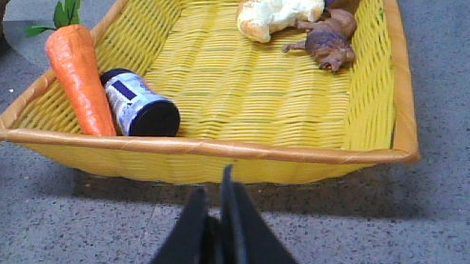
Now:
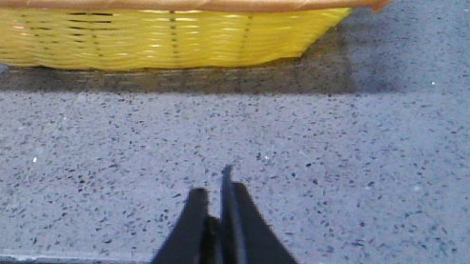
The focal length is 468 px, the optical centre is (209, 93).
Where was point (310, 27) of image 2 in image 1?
[351, 169]
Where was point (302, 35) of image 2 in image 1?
[345, 172]
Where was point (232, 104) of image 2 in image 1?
[284, 224]
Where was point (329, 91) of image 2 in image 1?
[368, 214]
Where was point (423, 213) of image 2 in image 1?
out of view
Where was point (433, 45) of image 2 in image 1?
[461, 163]
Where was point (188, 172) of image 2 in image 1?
out of view
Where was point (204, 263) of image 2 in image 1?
on the gripper
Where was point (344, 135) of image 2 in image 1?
out of view
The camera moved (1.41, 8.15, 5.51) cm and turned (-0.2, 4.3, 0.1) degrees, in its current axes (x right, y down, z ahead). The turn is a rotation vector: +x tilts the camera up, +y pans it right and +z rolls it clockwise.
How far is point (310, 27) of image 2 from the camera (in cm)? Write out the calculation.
Match in image 1: (351, 169)
Lens distortion: small
Corrected for the turn = (351, 169) rotated by (0.2, -4.3, -0.1) degrees = (313, 166)
Parallax in y = 166 - 27 = 139 px
Pixels from centre = 166 - 93 = 73 px
Depth = (focal length * move down - pixels from centre * move ahead) / parallax = (468 * 8.15 - 73 * 5.51) / 139 = (3814.2 - 402.23) / 139 = 3411.97 / 139 = 24.5 cm
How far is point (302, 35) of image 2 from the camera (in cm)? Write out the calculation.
Match in image 1: (345, 172)
Lens distortion: small
Corrected for the turn = (345, 172) rotated by (0.2, -4.3, -0.1) degrees = (308, 169)
Parallax in y = 169 - 35 = 134 px
Pixels from centre = 169 - 93 = 76 px
Depth = (focal length * move down - pixels from centre * move ahead) / parallax = (468 * 8.15 - 76 * 5.51) / 134 = (3814.2 - 418.76) / 134 = 3395.44 / 134 = 25.3 cm
